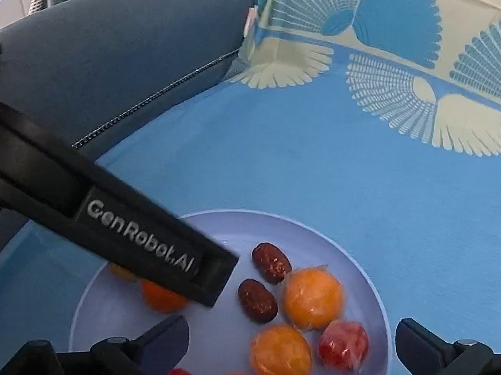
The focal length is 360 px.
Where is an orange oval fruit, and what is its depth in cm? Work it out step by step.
Location: (280, 351)
Edges: (250, 358), (311, 358)
Size in pixels = 311 − 250 = 61 px
Actual size ≈ 3.3 cm
Distance from the camera = focal length × actual size / size in pixels = 360 × 3.3 / 61 = 19.5 cm
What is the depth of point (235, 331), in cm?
22.2
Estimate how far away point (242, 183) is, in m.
0.325
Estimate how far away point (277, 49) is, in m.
0.499
